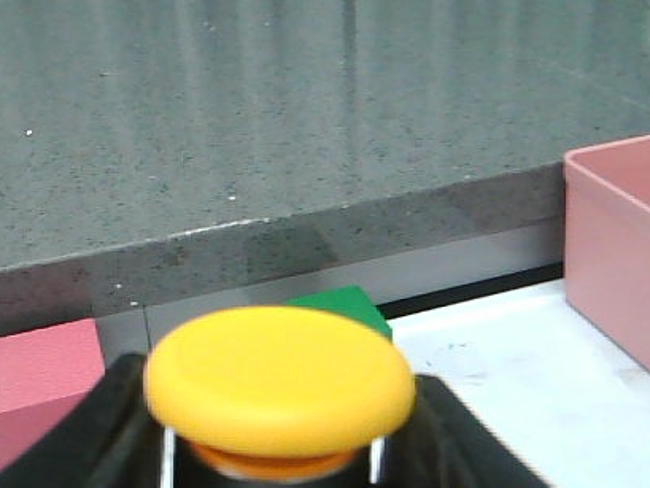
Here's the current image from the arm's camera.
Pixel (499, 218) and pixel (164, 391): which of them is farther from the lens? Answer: pixel (499, 218)
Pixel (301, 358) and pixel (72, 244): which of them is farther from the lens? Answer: pixel (72, 244)
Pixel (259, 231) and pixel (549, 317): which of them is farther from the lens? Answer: pixel (549, 317)
